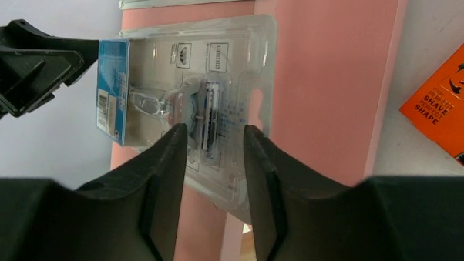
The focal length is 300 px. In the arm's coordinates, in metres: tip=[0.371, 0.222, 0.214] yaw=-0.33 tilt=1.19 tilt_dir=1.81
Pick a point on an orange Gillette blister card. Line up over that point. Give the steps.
Orange Gillette blister card: pixel (434, 109)
Where the gripper would land: (226, 124)
Error right in the image ≈ 0.038 m
Error up in the image ≈ 0.006 m
Image right, in the arm's axes = (cos(yaw), sin(yaw)) = (cos(-0.33), sin(-0.33)) = (0.946, -0.324)
Image up, in the arm's axes = (-sin(yaw), cos(yaw)) = (0.324, 0.946)
Move = error right × image right + error up × image up = 0.038 × (0.946, -0.324) + 0.006 × (0.324, 0.946) = (0.038, -0.007) m
Goal = tip + move = (0.371, 0.222) + (0.038, -0.007) = (0.409, 0.215) m
Length of the move = √(0.038² + (-0.007)²) = 0.039 m
Already lined up (within 0.02 m)? 0.039 ≥ 0.02, so no
